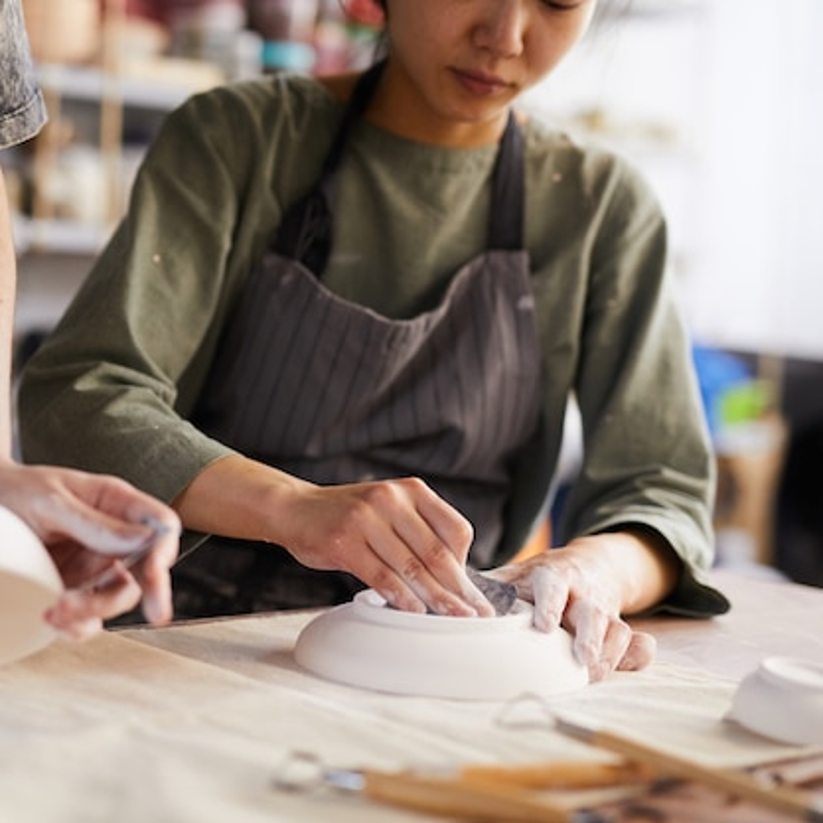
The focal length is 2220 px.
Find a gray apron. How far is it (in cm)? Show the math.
Pixel: (372, 387)
Endpoints: (190, 616), (522, 139)
Apparent span = sqrt((522 - 190)^2 + (616 - 139)^2) = 581 px
Actual span ≈ 44.7 cm
Depth = focal length * actual span / apparent span = 2220 * 44.7 / 581 = 170.8 cm
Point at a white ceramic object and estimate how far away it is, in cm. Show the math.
Pixel: (439, 652)
Endpoints: (297, 640), (585, 668)
Apparent span = sqrt((585 - 297)^2 + (668 - 640)^2) = 289 px
Actual span ≈ 17.0 cm
Depth = focal length * actual span / apparent span = 2220 * 17.0 / 289 = 130.6 cm
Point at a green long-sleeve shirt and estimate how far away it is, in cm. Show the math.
Pixel: (391, 273)
Endpoints: (101, 261), (687, 350)
Apparent span = sqrt((687 - 101)^2 + (350 - 261)^2) = 593 px
Actual span ≈ 45.9 cm
Depth = focal length * actual span / apparent span = 2220 * 45.9 / 593 = 171.8 cm
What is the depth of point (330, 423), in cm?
169.1
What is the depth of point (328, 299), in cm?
169.5
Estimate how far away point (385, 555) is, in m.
1.360
